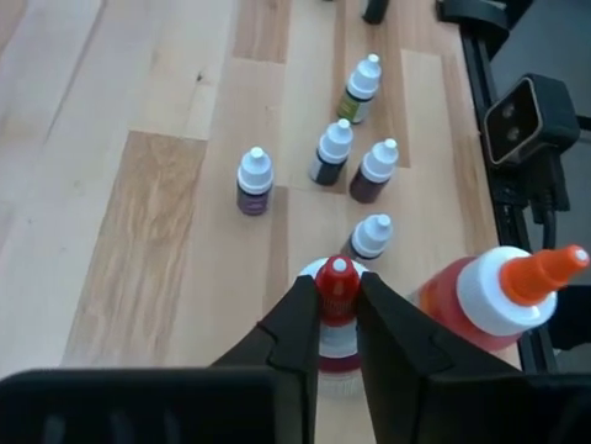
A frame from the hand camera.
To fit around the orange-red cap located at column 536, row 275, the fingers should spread 12 millimetres.
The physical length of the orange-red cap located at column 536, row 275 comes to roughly 24 millimetres.
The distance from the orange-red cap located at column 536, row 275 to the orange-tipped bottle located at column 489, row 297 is 16 millimetres.
